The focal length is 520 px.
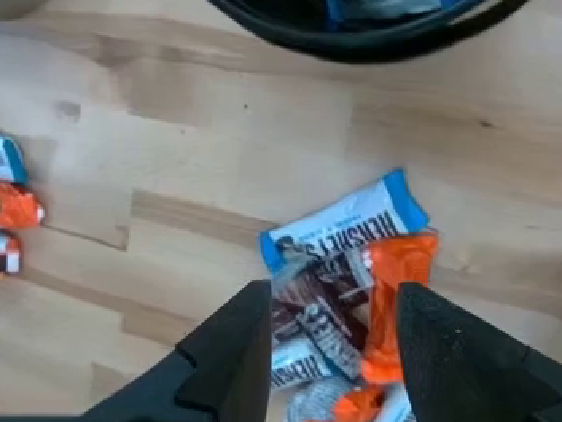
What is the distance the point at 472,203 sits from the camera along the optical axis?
0.266m

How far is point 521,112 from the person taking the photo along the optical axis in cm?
25.1

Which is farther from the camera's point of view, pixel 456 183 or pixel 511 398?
pixel 456 183

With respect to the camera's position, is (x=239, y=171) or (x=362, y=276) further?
(x=239, y=171)

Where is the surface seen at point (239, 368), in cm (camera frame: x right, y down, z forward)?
(-0.6, 2.2, 7.1)

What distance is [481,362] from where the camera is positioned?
69mm

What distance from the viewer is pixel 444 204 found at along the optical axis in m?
0.271

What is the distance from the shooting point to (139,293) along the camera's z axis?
34.3 cm

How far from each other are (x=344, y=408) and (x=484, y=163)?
151mm

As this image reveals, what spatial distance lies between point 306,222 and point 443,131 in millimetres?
86

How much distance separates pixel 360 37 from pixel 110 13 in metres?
0.207

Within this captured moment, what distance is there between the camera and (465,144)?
262 millimetres

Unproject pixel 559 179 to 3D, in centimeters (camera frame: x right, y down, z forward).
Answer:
(13.8, -1.6, 25.0)

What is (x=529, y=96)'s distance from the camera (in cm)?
24.9

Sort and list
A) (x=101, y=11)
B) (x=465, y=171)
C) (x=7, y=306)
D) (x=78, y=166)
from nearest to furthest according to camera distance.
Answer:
1. (x=465, y=171)
2. (x=101, y=11)
3. (x=78, y=166)
4. (x=7, y=306)

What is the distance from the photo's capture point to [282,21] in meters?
0.173

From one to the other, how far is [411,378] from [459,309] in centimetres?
1.7

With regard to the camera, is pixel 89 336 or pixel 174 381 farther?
pixel 89 336

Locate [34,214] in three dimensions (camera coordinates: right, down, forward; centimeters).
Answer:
(-16.3, 0.2, 34.8)

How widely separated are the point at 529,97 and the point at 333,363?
0.175m

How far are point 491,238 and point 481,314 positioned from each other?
0.043 metres

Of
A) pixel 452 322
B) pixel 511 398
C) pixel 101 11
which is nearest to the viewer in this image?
pixel 511 398

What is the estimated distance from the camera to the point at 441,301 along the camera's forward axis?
9.1cm
